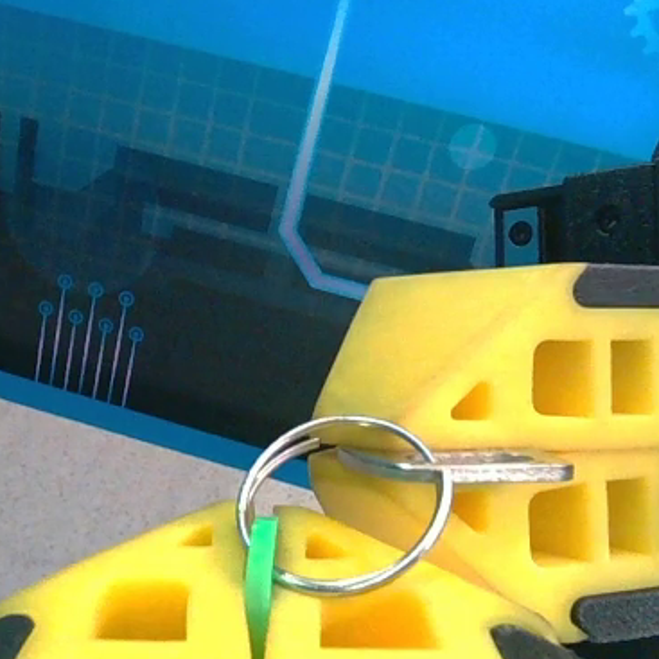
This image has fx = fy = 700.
> What depth would a depth sensor at the camera report for the green tag?
A: 4.9 centimeters B: 7.7 centimeters
B
> Which horizontal and vertical shift centers the end effector on the green tag, in centimeters?
Right 0.0 centimeters / up 1.4 centimeters
